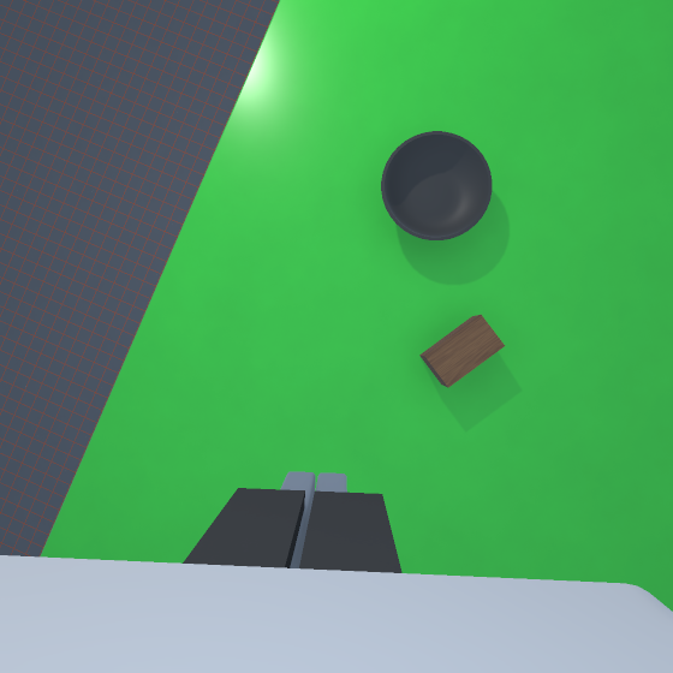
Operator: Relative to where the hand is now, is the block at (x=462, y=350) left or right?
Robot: right
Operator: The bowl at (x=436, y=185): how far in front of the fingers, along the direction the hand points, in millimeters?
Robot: around 204 mm
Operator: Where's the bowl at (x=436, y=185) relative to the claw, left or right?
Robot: right
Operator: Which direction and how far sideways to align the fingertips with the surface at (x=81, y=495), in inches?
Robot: left by 9.6 in
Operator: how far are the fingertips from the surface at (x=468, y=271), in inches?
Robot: around 10.8 in
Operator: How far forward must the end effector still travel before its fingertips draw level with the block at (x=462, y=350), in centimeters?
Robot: around 18.1 cm
